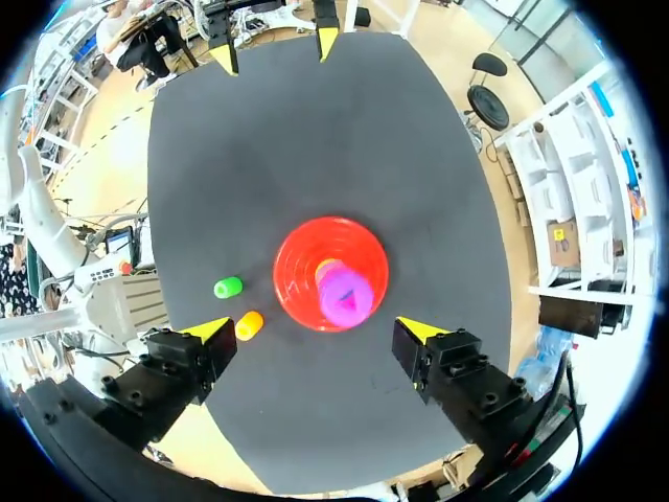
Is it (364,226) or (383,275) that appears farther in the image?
(364,226)

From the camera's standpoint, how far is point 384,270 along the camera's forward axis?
315 mm

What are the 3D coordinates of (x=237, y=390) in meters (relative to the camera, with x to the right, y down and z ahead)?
(-0.156, 0.271, 0.322)

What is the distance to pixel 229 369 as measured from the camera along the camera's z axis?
32.5cm

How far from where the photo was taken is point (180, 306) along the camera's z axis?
330 millimetres

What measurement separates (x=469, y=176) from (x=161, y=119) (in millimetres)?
680

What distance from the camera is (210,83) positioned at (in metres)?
0.356

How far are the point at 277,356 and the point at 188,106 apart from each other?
21.26 inches

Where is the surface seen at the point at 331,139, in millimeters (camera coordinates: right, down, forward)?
(17, -179, 349)

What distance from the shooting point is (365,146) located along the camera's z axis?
1.143 ft

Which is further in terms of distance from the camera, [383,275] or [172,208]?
[172,208]

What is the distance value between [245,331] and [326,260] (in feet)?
0.506

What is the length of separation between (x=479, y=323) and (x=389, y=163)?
13.76 inches

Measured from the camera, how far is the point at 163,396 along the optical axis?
0.041 meters

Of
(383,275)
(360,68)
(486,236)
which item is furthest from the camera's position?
(360,68)

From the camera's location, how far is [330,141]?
0.348m

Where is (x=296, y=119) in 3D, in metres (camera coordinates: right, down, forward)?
(-0.046, -0.224, 0.351)

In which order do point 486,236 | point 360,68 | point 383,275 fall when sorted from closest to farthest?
point 383,275 → point 486,236 → point 360,68

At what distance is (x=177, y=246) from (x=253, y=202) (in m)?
0.165

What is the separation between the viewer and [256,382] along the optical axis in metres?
0.324

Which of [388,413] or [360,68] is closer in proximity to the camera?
[388,413]

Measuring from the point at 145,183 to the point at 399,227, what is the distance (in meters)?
1.592

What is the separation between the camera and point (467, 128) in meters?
1.099
